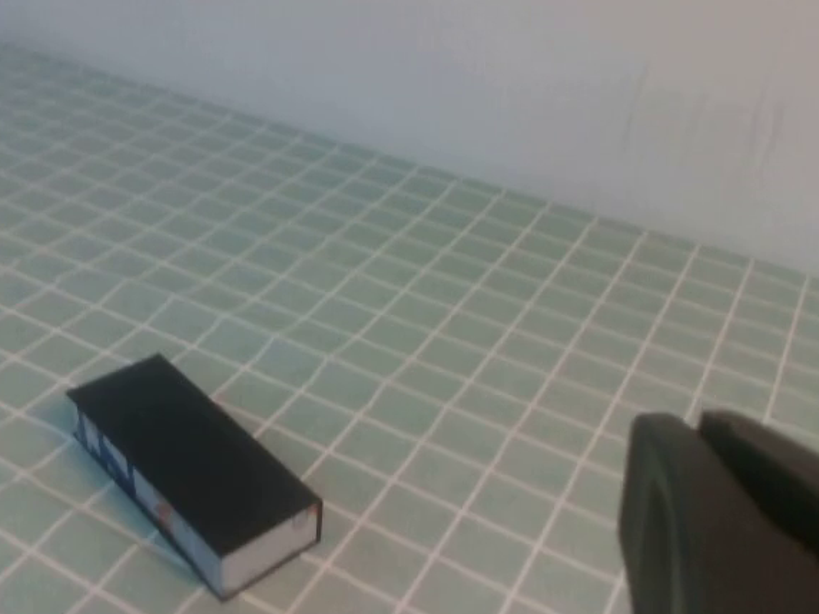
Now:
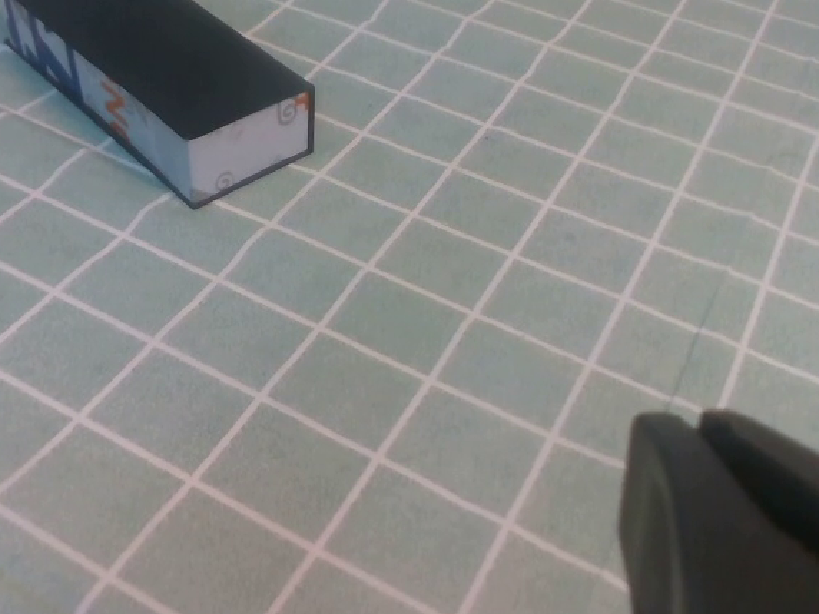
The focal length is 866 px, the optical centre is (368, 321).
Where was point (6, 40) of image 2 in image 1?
[74, 433]
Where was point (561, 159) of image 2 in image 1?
[524, 547]
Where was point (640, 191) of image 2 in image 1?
[588, 580]
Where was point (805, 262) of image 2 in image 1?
out of view
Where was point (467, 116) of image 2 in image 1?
[446, 502]
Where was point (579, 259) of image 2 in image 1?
out of view
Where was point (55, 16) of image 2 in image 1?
[118, 434]
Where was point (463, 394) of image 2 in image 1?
out of view
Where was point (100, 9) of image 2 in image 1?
[156, 425]
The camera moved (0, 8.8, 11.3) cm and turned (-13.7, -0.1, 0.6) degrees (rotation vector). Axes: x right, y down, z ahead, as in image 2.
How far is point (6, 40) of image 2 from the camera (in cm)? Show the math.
Match in image 1: (74, 433)
Lens distortion: small
Corrected for the turn = (74, 433) rotated by (13.7, 0.1, -0.6) degrees = (77, 228)
Parallax in y = 228 - 40 = 188 px
Pixels from centre = 228 - 321 = -93 px
Depth = (focal length × move down - pixels from centre × move ahead) / parallax = (866 × 8.8 - (-93) × 11.3) / 188 = (7620.8 - (-1050.9)) / 188 = 8671.7 / 188 = 46.1 cm
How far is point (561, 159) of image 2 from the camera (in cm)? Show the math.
Match in image 1: (524, 547)
Lens distortion: small
Corrected for the turn = (524, 547) rotated by (13.7, 0.1, -0.6) degrees = (522, 333)
Parallax in y = 333 - 159 = 174 px
Pixels from centre = 333 - 321 = 12 px
Depth = (focal length × move down - pixels from centre × move ahead) / parallax = (866 × 8.8 - 12 × 11.3) / 174 = (7620.8 - 135.6) / 174 = 7485.2 / 174 = 43.0 cm
